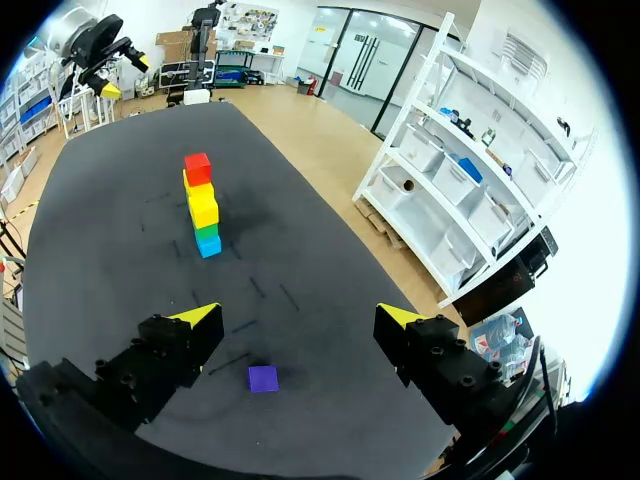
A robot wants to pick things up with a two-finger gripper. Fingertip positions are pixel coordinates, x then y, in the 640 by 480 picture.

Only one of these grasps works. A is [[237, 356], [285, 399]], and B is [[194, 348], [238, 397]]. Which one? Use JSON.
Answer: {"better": "A", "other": "misses"}

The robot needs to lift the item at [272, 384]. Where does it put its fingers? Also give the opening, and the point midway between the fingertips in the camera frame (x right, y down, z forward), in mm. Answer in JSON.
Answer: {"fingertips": [[238, 378], [282, 378]], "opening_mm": 52, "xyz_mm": [-53, 169, 198]}

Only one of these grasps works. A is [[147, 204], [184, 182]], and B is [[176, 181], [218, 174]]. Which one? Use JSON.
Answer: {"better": "B", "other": "finger_hits_object"}

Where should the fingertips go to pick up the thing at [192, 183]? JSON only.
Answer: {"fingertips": [[184, 173], [221, 209]]}

